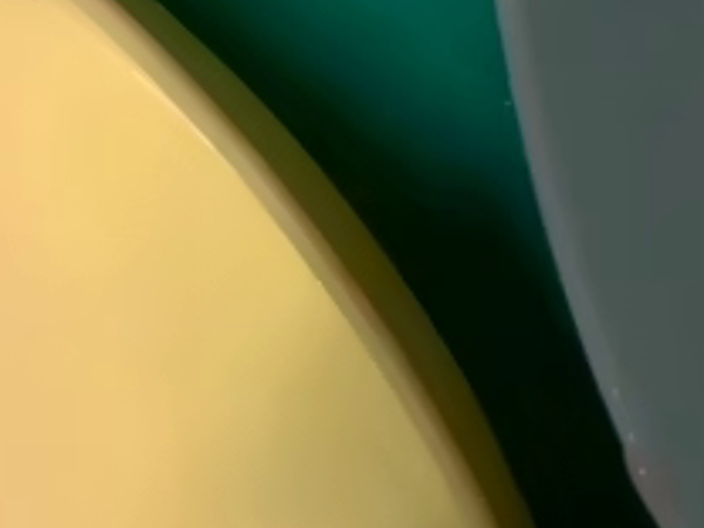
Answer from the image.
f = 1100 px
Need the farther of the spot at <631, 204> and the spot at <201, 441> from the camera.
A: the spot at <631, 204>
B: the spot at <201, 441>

B

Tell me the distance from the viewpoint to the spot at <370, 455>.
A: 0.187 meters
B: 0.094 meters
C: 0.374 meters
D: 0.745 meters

B

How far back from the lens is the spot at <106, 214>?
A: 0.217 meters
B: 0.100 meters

B

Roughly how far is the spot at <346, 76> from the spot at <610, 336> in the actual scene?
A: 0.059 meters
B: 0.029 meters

B

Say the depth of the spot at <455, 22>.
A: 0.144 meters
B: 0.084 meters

B

